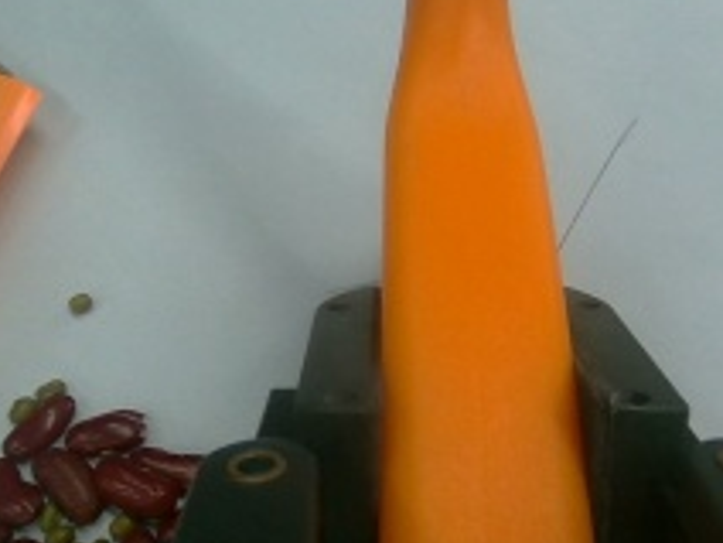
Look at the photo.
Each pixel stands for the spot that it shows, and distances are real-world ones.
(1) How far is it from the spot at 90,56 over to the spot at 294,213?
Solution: Straight line: 8 cm.
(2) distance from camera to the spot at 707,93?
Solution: About 21 cm.
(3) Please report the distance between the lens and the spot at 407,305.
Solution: 9 cm from the camera.
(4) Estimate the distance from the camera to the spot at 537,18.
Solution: Approximately 23 cm.
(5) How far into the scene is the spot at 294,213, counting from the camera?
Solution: Roughly 18 cm from the viewpoint.
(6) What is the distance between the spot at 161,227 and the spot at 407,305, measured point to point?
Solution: It comes to 11 cm.
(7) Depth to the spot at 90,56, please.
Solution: 21 cm or so.
